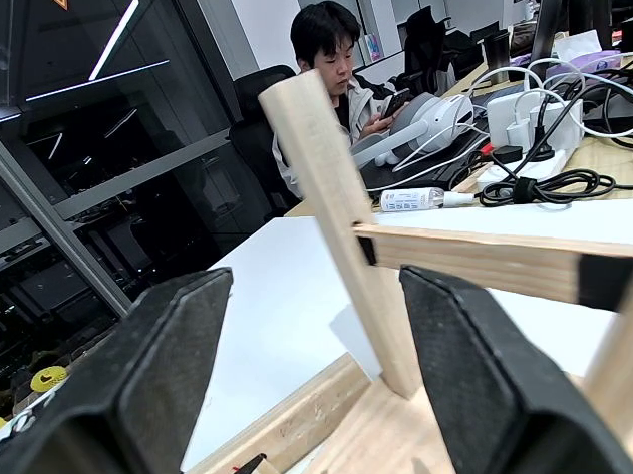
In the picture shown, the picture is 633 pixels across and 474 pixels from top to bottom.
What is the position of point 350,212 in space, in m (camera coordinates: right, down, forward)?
(0.020, -0.014, 0.183)

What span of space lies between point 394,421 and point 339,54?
1051 mm

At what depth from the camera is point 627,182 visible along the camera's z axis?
37.1cm

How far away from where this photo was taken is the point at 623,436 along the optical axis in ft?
0.370

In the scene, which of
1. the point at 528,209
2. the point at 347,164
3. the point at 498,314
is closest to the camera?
the point at 498,314

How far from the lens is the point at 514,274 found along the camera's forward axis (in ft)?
0.422

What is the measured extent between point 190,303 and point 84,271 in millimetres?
1448

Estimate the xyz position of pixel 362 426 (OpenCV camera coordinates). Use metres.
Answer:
(0.031, 0.127, 0.197)

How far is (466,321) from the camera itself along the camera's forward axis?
2.44 inches

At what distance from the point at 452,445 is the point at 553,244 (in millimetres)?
88

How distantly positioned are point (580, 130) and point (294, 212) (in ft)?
1.764

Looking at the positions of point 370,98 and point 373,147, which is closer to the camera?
point 373,147

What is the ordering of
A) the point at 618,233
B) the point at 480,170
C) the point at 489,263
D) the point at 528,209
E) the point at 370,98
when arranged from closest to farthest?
the point at 489,263
the point at 618,233
the point at 528,209
the point at 480,170
the point at 370,98

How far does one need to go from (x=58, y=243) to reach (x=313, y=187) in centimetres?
136.4

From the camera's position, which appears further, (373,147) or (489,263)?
(373,147)

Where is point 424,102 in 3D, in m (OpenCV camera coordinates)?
(0.216, -0.267, 0.627)

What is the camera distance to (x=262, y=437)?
0.217m

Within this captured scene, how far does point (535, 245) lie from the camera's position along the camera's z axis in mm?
119

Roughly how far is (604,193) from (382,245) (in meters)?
0.355

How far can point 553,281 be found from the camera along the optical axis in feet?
0.391

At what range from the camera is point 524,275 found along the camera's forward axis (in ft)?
0.414

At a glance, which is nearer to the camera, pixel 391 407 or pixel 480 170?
pixel 391 407

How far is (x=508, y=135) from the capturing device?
48.7 cm
